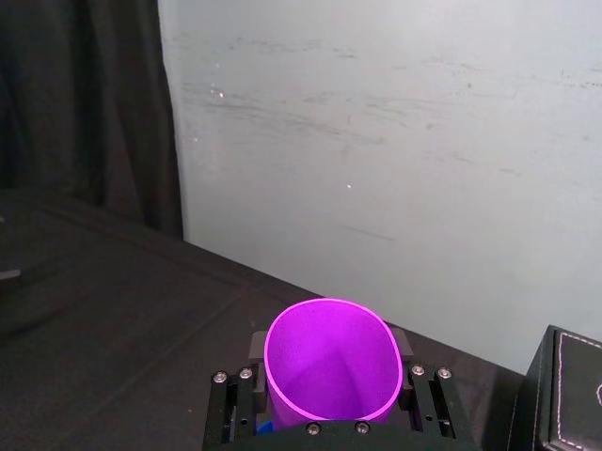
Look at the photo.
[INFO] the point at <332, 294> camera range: 0.851m
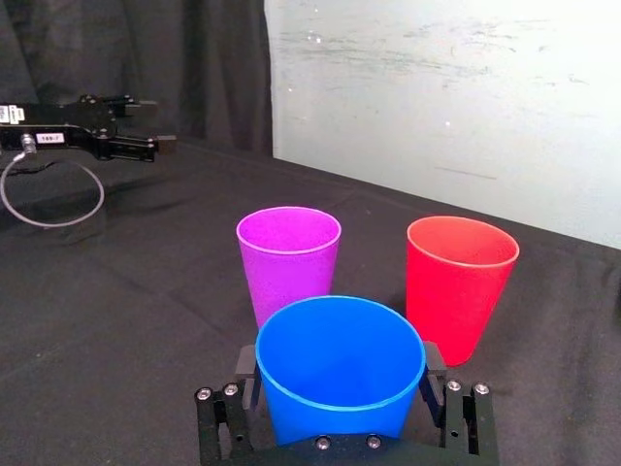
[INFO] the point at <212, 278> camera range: 0.329m
